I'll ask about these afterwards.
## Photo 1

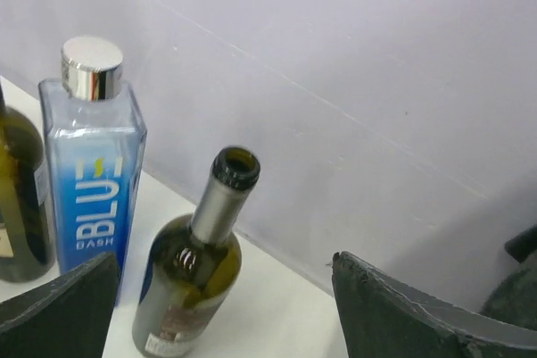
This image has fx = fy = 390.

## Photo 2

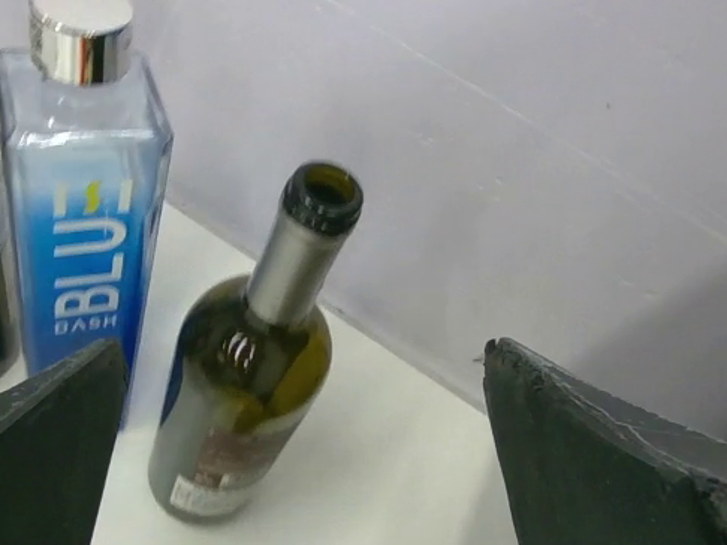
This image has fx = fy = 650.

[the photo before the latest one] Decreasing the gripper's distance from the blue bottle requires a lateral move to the left.
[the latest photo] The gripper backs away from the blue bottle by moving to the right.
